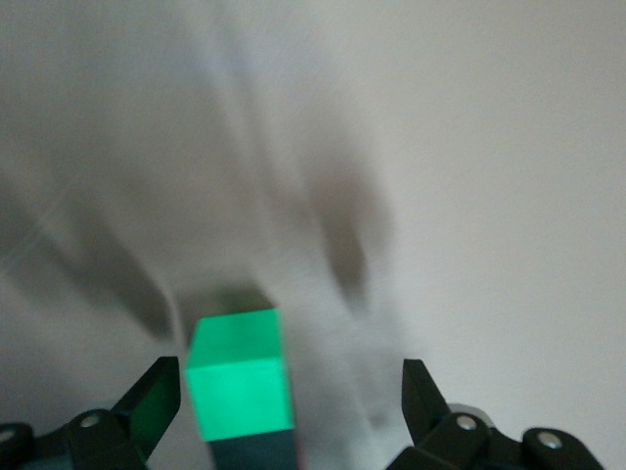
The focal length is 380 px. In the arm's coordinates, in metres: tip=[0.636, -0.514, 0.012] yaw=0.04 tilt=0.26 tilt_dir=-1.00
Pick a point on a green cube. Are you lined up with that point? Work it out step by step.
Green cube: at (240, 377)
Going straight down, the gripper lands at: (289, 362)
Error right in the image ≈ -0.019 m
Error up in the image ≈ 0.025 m (measured in the arm's xy plane; from this camera angle, the point appears below the landing spot)
Image right, in the arm's axes = (cos(yaw), sin(yaw)) = (cos(0.04), sin(0.04)) = (0.999, 0.040)
Image up, in the arm's axes = (-sin(yaw), cos(yaw)) = (-0.040, 0.999)
Move = error right × image right + error up × image up = -0.019 × (0.999, 0.040) + 0.025 × (-0.040, 0.999) = (-0.020, 0.024) m
Target = tip + move = (0.636, -0.514) + (-0.020, 0.024) = (0.616, -0.490) m
Distance to move = √((-0.020)² + 0.024²) = 0.031 m
Lined up (within 0.02 m)? 0.031 ≥ 0.02, so no
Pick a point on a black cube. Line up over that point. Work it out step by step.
Black cube: at (255, 452)
Going straight down, the gripper lands at: (289, 362)
Error right in the image ≈ -0.017 m
Error up in the image ≈ -0.013 m
Image right, in the arm's axes = (cos(yaw), sin(yaw)) = (cos(0.04), sin(0.04)) = (0.999, 0.040)
Image up, in the arm's axes = (-sin(yaw), cos(yaw)) = (-0.040, 0.999)
Move = error right × image right + error up × image up = -0.017 × (0.999, 0.040) + (-0.013) × (-0.040, 0.999) = (-0.016, -0.014) m
Target = tip + move = (0.636, -0.514) + (-0.016, -0.014) = (0.620, -0.528) m
Distance to move = √((-0.016)² + (-0.014)²) = 0.021 m
Lined up already (within 0.02 m)? 0.021 ≥ 0.02, so no
